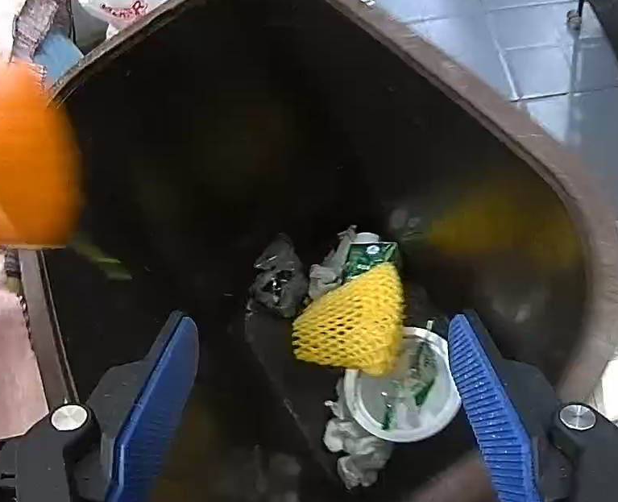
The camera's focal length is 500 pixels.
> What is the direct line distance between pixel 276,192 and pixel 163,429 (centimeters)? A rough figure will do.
Just about 36 cm.
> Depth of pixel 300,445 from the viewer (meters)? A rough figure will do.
0.44 m from the camera.
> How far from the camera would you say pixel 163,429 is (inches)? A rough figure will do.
4 in.
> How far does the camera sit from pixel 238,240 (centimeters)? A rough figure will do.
The depth is 46 cm.
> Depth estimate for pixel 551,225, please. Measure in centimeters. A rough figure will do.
Estimated at 17 cm.
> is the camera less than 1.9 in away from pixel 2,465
Nope
